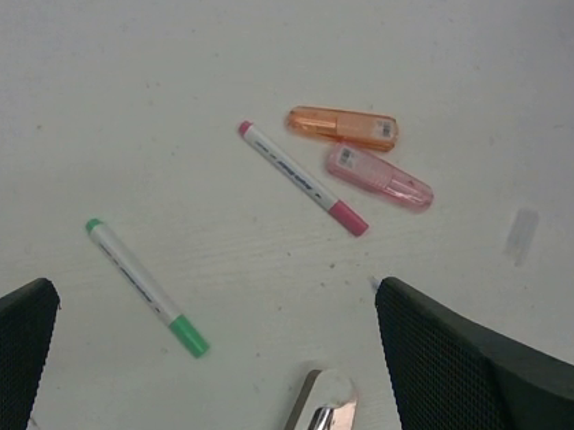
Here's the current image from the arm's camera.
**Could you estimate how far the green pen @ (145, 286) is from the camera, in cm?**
36.2 cm.

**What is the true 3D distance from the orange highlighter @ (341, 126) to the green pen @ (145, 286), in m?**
0.188 m.

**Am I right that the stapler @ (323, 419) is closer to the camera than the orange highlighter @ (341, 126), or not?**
Yes.

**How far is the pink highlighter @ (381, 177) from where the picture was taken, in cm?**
40.8 cm.

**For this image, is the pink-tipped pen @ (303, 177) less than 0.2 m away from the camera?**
No.

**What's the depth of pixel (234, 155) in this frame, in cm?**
40.6 cm.

